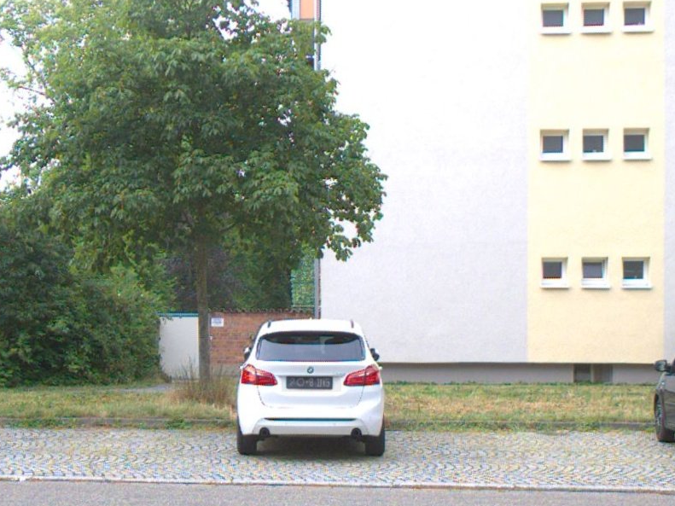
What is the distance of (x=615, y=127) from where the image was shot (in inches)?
1266

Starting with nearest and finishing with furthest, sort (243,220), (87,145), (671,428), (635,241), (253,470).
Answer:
1. (253,470)
2. (671,428)
3. (87,145)
4. (243,220)
5. (635,241)

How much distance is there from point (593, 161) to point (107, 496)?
22.3 meters

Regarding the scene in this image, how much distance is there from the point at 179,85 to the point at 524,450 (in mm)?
7263

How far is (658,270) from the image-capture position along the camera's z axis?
3204 cm

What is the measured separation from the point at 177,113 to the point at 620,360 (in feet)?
49.6

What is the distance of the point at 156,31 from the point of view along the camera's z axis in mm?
20951

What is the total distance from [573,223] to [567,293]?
1.55 metres

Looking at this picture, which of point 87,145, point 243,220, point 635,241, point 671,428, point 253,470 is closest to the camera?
point 253,470

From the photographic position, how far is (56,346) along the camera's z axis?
29201 mm

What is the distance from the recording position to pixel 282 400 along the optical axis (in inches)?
633

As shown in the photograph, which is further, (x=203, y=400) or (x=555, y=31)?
(x=555, y=31)

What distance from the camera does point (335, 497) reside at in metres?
12.1

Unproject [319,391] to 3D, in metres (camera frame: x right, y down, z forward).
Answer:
(-0.22, 1.54, 16.12)

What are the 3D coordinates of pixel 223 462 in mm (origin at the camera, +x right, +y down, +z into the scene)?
(-1289, 2266, 15492)

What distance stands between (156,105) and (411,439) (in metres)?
6.25

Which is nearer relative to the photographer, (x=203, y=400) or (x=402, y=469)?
(x=402, y=469)

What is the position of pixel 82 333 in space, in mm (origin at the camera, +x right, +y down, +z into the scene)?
(-5534, 1649, 29550)

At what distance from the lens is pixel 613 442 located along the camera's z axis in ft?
59.3

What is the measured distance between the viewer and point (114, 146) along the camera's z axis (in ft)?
68.4

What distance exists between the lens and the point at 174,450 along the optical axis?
1665 centimetres

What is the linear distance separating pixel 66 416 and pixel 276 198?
171 inches

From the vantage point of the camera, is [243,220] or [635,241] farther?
[635,241]
